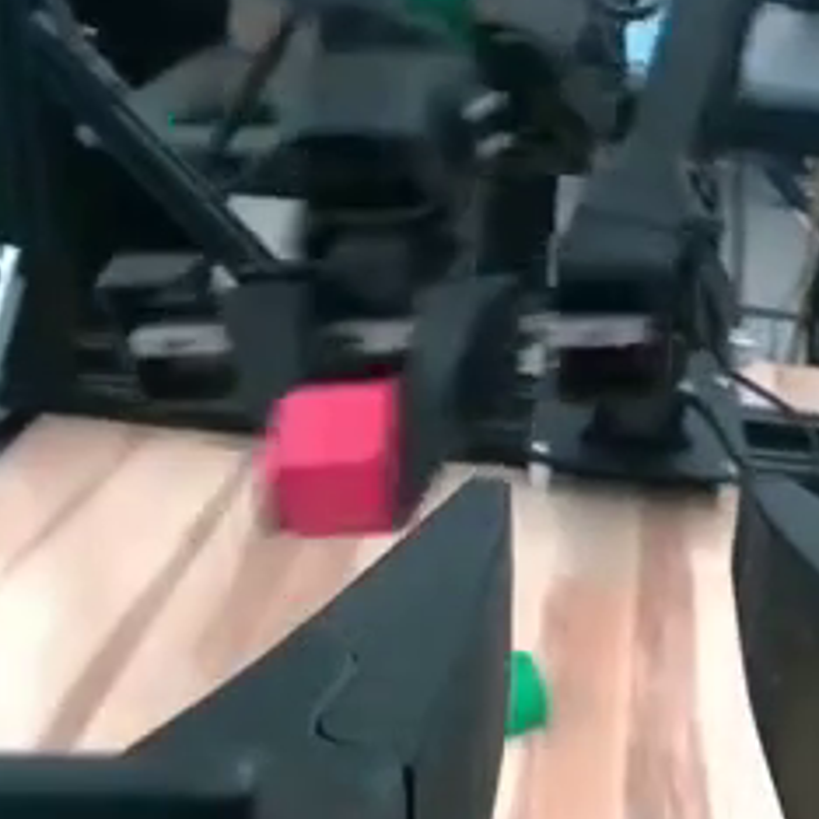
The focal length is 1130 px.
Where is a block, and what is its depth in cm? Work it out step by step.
Location: (337, 421)
Endpoints: (329, 383), (329, 533)
Span in pixels = 533 − 383 = 150 px
Physical span ≈ 4.3 cm
Depth = focal length × physical span ÷ span in pixels = 1130 × 4.3 ÷ 150 = 32.4 cm
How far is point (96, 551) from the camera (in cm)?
56.9
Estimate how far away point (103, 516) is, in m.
0.598
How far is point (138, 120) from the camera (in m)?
0.613
